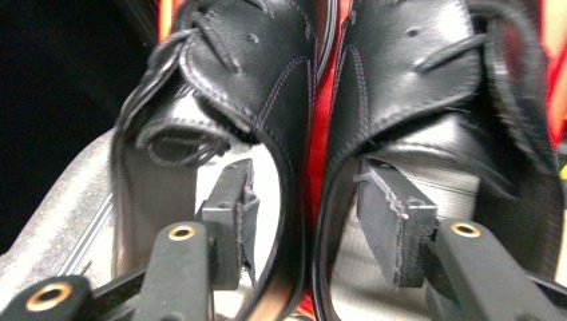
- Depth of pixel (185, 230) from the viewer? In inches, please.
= 2.8
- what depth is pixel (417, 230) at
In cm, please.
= 7.6
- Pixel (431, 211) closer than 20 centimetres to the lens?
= Yes
